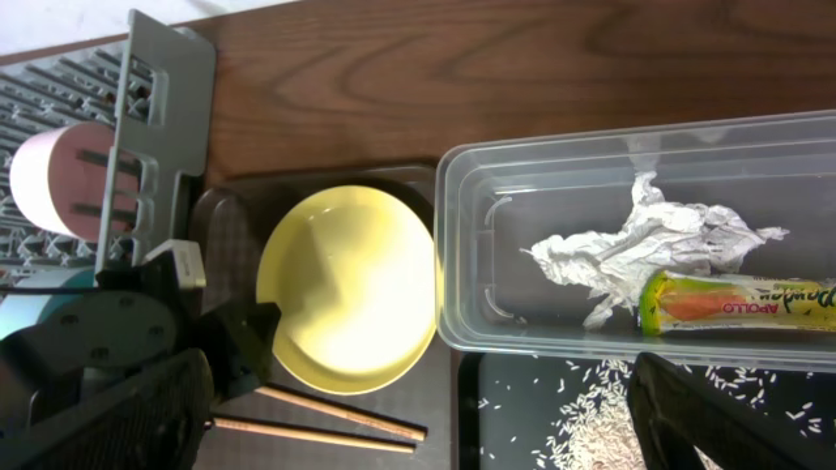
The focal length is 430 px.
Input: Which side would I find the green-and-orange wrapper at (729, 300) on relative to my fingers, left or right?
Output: right
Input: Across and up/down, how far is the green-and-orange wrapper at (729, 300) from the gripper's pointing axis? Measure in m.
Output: right by 0.209 metres / down by 0.086 metres
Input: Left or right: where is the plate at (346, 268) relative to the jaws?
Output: left
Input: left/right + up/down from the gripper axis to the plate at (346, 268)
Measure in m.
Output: left by 0.066 metres / down by 0.126 metres
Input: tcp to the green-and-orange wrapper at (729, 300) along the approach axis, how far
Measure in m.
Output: ~0.166 metres
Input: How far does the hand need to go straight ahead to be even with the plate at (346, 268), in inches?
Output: ~11.0 inches
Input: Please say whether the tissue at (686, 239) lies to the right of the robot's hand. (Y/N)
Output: Y
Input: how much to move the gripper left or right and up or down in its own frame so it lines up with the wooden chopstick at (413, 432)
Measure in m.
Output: left by 0.002 metres / down by 0.232 metres
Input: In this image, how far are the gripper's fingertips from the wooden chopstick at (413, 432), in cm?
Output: ~29.7 centimetres
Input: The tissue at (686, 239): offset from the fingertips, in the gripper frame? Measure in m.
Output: right by 0.190 metres / down by 0.056 metres / forward by 0.197 metres
